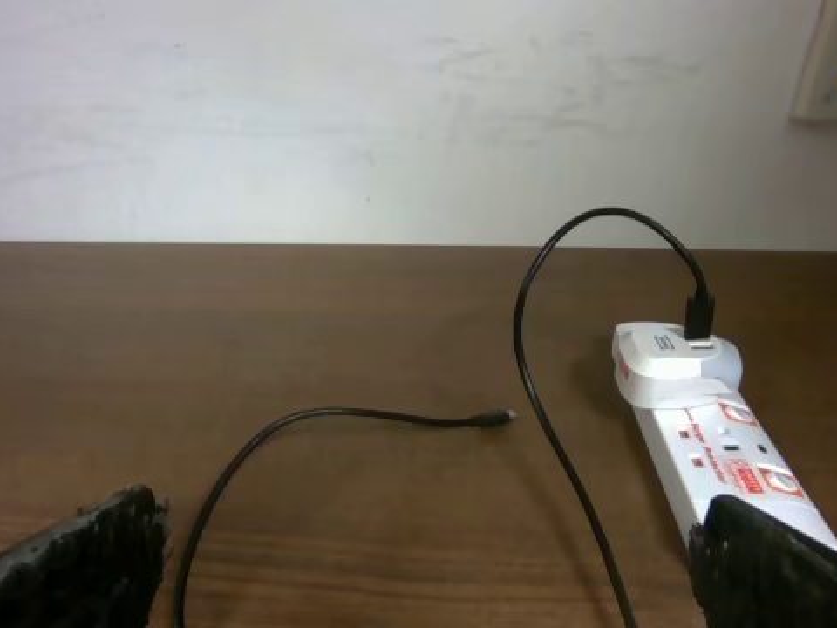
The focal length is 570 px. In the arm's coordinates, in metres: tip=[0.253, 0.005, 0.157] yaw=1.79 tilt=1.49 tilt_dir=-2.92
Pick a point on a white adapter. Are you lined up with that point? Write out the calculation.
White adapter: pixel (677, 375)
Where the gripper would land if lowered straight down: below the picture
Offset right in the picture ≈ 0.140 m
Offset up in the picture ≈ 0.206 m
Picture right, in the arm's axes = (cos(yaw), sin(yaw)) = (cos(1.79), sin(1.79)) = (-0.217, 0.976)
Picture up, in the arm's axes = (-sin(yaw), cos(yaw)) = (-0.976, -0.217)
Move = offset right × picture right + offset up × picture up = 0.140 × (-0.217, 0.976) + 0.206 × (-0.976, -0.217) = (-0.231, 0.092) m
Target = tip + move = (0.253, 0.005) + (-0.231, 0.092) = (0.022, 0.097) m
Length of the move = √((-0.231)² + 0.092²) = 0.249 m
Lined up (within 0.02 m)? 0.249 ≥ 0.02, so no
